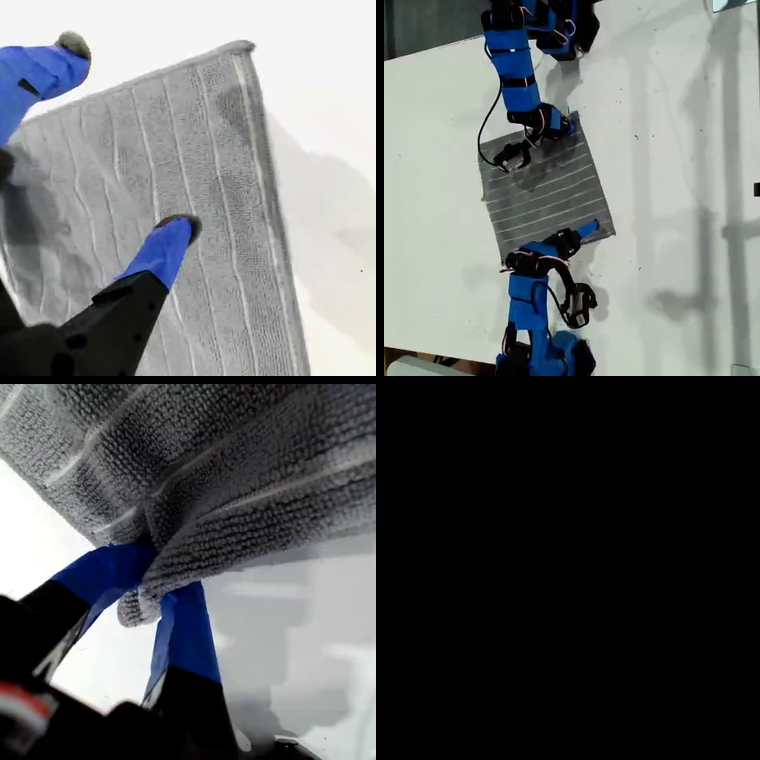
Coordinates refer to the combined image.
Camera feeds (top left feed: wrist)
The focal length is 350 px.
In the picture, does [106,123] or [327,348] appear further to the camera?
[106,123]

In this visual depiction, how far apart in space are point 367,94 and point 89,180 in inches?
7.96

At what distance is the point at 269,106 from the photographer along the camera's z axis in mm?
180

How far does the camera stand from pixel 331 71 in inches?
6.22

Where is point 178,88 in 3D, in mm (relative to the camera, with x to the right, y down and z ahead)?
(-5, -59, 212)

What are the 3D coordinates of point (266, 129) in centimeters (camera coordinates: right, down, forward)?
(4.1, -3.1, 18.3)

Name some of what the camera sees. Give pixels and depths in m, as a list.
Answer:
- towel [194,156]: 0.214 m

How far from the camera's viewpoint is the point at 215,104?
19.8 centimetres

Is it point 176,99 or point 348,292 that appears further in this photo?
point 176,99

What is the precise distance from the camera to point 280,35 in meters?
0.173

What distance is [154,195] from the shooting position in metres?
0.234

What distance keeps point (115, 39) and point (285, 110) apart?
129mm

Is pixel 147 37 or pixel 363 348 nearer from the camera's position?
pixel 363 348

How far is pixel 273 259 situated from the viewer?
192 mm

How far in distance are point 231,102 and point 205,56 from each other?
0.100 ft

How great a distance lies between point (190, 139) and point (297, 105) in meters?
0.068

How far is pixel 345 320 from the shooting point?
6.81 inches

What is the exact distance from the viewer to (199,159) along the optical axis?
212 mm
